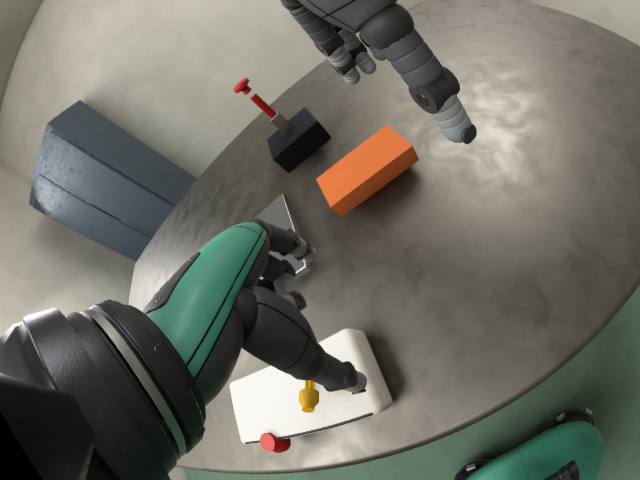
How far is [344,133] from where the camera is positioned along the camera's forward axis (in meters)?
0.469

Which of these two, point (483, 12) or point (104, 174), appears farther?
point (104, 174)

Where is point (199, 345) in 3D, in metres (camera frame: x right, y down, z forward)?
(-0.037, 0.033, 0.067)

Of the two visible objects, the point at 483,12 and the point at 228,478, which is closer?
the point at 483,12

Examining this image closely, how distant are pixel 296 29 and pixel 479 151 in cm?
213.9

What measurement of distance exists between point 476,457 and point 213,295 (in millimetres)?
1194

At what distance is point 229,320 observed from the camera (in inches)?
3.18

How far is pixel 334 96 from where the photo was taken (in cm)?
56.2

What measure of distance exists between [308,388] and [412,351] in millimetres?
117

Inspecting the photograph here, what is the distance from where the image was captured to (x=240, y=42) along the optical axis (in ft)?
5.044

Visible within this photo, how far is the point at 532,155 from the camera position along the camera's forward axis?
0.231 metres

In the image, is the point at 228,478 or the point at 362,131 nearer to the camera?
the point at 362,131

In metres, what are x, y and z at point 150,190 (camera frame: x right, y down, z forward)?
(-1.331, -0.389, 1.630)

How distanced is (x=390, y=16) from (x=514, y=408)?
1172 mm

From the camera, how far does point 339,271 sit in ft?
1.126

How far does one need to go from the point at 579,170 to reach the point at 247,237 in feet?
1.224

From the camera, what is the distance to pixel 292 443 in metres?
0.263

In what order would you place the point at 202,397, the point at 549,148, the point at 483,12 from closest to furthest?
the point at 202,397, the point at 549,148, the point at 483,12

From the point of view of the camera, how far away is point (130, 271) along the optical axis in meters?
2.322

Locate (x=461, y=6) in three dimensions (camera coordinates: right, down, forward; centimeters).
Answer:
(44.3, -73.2, 44.6)

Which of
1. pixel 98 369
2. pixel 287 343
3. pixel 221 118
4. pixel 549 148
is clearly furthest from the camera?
pixel 221 118

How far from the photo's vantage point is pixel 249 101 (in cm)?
196.6

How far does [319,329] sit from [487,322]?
0.210m
